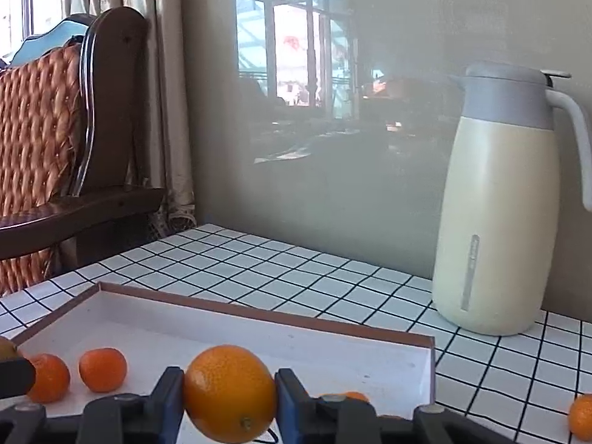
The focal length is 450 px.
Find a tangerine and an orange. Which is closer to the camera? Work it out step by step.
Tangerine: pixel (53, 375), depth ≈ 34.1 cm
Orange: pixel (228, 389), depth ≈ 12.9 cm
Compare the depths: 12.9 < 34.1
Closer: orange
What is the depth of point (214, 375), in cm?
13.2
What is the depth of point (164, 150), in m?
0.807
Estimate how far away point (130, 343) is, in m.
0.435
